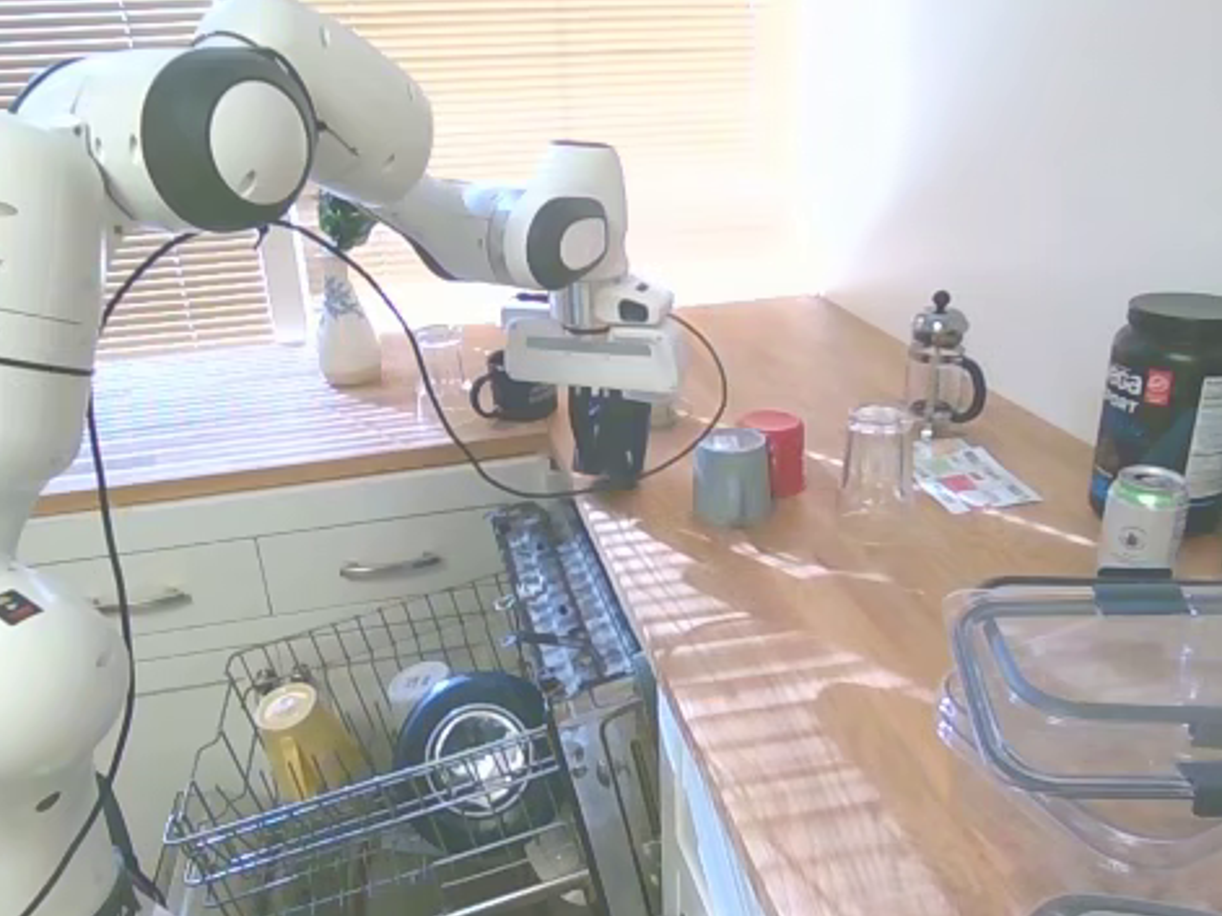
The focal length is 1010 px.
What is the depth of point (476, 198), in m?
0.95
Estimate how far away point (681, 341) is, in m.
1.05
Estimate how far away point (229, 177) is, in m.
0.56
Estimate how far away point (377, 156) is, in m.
0.73
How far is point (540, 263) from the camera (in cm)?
91.7
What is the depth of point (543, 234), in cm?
90.8
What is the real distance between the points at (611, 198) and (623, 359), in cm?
16.7
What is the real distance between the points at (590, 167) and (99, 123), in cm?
48.4
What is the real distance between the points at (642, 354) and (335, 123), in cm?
44.3
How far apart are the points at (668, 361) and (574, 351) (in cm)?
10.5
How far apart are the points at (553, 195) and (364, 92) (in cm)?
26.2
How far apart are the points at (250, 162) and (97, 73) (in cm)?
11.2
